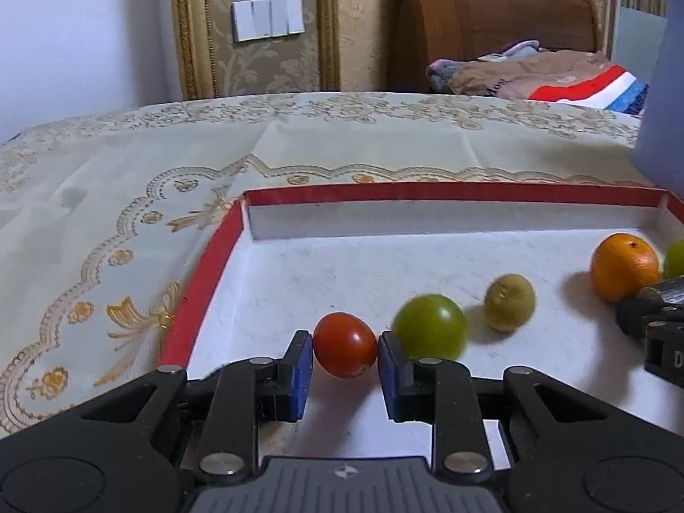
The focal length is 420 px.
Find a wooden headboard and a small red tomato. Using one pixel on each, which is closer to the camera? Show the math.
Wooden headboard: pixel (470, 3), depth ~ 115.0 cm
Small red tomato: pixel (343, 344), depth ~ 14.2 cm
Comparison: 14.2 < 115.0
Closer: small red tomato
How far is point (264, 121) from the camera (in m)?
0.458
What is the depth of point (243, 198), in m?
0.239
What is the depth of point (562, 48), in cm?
165.3
